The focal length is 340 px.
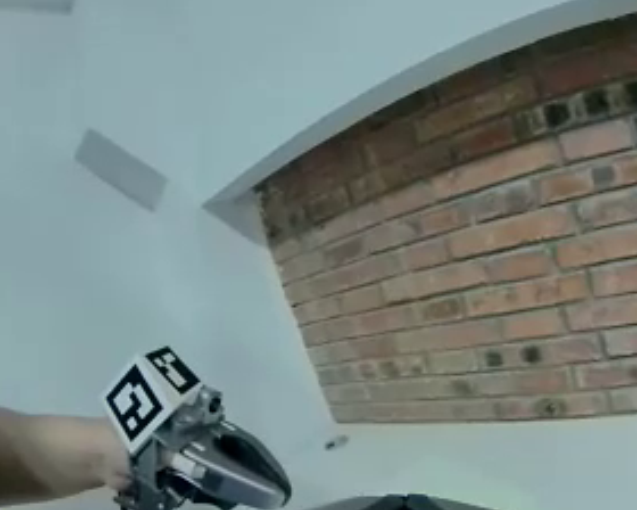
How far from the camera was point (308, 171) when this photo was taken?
0.820 metres

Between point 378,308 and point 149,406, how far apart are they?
547 mm

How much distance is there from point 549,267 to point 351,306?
44.5 centimetres

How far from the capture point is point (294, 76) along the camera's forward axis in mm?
608

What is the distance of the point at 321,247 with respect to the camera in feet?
2.709

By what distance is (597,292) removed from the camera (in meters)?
0.446

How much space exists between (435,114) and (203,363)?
789mm

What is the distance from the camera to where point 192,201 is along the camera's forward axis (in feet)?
2.793

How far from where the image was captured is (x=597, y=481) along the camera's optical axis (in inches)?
12.37

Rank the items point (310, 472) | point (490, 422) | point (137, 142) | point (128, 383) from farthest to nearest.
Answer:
1. point (137, 142)
2. point (310, 472)
3. point (490, 422)
4. point (128, 383)

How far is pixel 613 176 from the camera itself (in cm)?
41.8

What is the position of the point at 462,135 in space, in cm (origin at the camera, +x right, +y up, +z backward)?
(24.5, 22.3, -57.7)

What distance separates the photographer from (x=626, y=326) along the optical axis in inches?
16.29

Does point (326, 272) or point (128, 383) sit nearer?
point (128, 383)

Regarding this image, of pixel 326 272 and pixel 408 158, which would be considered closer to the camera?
pixel 408 158

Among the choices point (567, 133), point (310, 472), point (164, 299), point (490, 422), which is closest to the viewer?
point (567, 133)

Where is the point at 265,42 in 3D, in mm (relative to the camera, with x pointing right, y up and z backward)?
(-114, 402, -643)

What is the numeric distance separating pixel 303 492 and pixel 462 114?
801 millimetres

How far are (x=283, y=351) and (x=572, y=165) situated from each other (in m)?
0.773

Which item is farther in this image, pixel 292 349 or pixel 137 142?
pixel 292 349

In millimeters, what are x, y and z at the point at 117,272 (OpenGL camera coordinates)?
(-485, -25, -819)

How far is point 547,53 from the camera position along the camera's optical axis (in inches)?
18.19

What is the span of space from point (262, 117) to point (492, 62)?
0.422 metres
